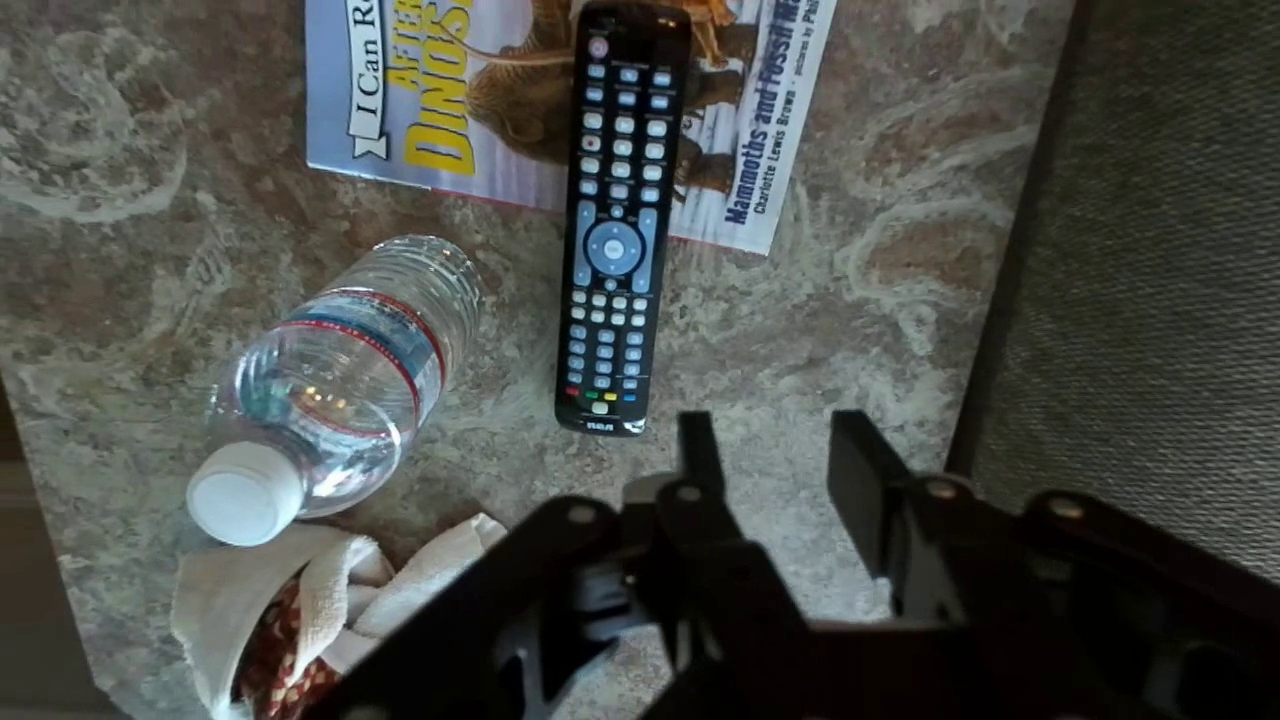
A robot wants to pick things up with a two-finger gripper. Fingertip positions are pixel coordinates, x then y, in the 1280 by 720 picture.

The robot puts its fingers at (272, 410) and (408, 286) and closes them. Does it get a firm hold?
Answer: No

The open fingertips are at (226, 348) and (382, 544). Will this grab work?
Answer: Yes

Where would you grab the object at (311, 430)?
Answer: [[178, 384], [394, 482]]

